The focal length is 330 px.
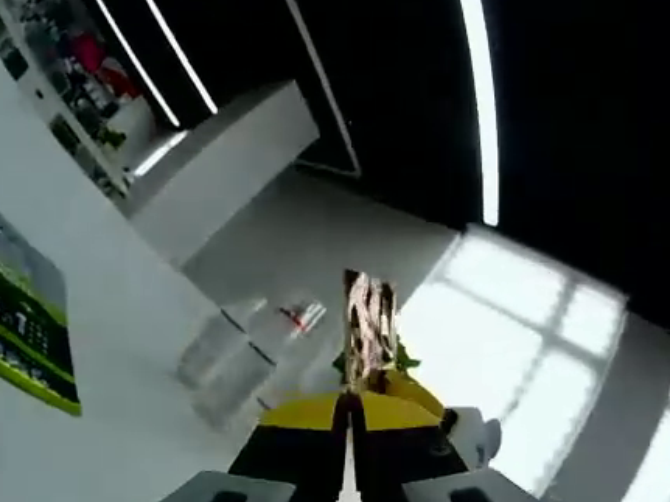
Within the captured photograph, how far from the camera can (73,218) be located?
0.36 m

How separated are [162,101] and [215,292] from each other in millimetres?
3246

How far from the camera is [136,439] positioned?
141mm

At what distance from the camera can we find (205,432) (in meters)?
0.23

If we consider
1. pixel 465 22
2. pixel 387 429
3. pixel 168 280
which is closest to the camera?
pixel 387 429

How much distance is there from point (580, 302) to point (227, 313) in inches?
110.64

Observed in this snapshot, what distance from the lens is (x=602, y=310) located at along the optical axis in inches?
79.42

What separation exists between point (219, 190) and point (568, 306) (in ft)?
10.09

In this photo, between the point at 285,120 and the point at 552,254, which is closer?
the point at 552,254

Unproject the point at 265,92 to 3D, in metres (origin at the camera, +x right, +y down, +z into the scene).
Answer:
(-0.665, -1.483, 2.798)

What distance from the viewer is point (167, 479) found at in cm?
13.0

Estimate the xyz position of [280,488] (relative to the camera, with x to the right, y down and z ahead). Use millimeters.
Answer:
(-11, 49, 54)

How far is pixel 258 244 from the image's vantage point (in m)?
3.43

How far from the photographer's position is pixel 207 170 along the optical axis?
2.54 m

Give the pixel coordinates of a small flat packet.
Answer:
(369, 316)

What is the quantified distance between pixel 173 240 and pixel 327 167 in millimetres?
1970

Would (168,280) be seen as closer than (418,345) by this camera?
Yes

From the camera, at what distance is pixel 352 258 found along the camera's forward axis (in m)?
2.99
